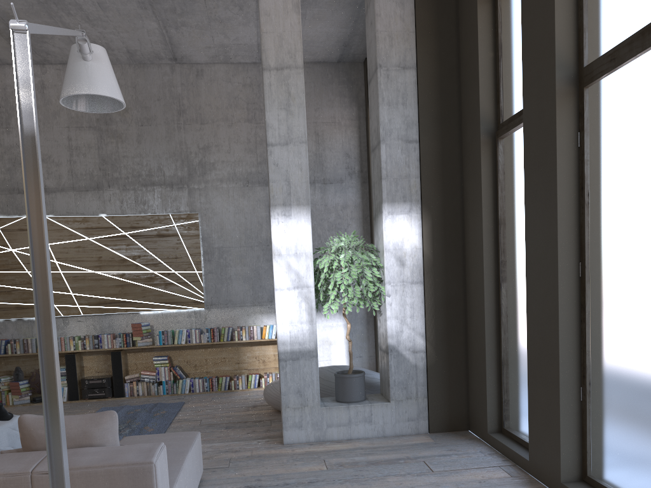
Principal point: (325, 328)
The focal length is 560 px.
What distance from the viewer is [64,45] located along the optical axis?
25.5ft

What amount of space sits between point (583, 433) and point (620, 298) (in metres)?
1.08

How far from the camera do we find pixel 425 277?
229 inches

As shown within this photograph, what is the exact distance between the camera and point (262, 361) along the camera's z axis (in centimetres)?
911

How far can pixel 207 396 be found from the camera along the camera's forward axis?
851cm

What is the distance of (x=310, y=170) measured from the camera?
29.4 ft

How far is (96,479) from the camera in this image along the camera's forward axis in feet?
9.52

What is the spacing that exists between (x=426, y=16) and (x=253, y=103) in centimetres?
386

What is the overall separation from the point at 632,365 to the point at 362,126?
660 centimetres

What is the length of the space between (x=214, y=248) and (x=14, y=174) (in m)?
3.17

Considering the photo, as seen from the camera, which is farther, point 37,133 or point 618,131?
point 618,131

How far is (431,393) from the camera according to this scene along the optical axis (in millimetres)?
5923

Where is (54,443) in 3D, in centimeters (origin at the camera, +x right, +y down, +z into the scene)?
(-109, 47, 225)

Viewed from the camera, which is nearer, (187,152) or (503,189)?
(503,189)

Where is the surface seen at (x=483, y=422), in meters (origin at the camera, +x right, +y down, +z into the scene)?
(1.58, 0.95, 5.59)

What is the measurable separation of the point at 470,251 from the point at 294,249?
1.79 meters

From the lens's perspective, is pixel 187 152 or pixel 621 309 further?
pixel 187 152

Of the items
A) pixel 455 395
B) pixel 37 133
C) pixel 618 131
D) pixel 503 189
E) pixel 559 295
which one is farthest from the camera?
pixel 455 395

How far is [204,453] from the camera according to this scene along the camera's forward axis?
5644mm

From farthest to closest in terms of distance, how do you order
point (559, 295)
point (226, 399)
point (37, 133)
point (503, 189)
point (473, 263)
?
1. point (226, 399)
2. point (473, 263)
3. point (503, 189)
4. point (559, 295)
5. point (37, 133)

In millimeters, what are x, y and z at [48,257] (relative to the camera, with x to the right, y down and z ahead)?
(-1100, -282, 2214)

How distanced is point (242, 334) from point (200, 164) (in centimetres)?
275

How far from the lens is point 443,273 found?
230 inches
